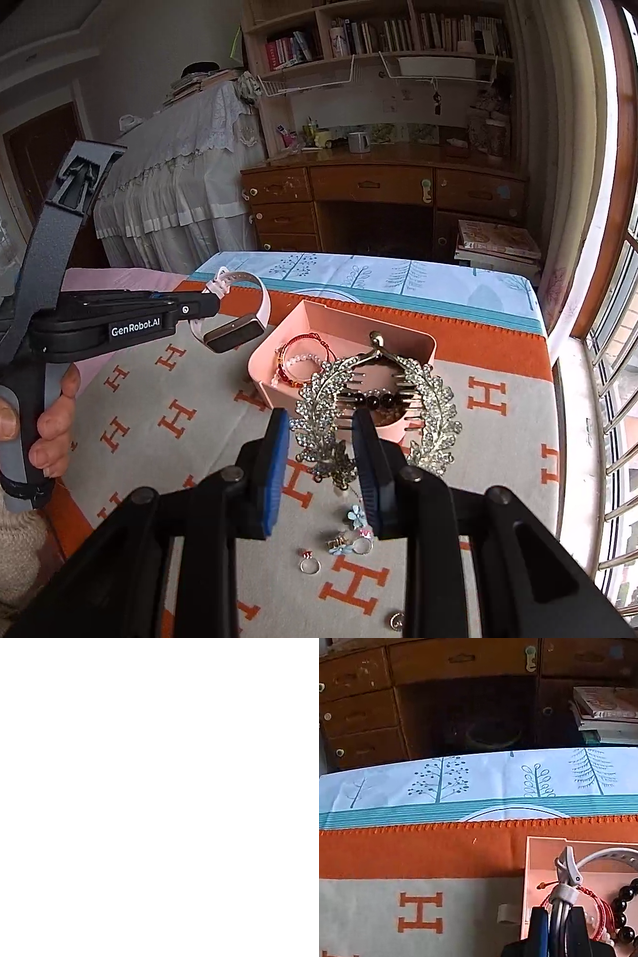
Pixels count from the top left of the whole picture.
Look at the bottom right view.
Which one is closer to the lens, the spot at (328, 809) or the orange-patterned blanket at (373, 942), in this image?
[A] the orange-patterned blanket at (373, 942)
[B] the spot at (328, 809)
[A]
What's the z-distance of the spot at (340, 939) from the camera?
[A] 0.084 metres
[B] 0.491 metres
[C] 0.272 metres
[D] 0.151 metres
[C]
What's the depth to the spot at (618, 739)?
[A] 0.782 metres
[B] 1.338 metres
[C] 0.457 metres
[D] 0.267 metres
[A]
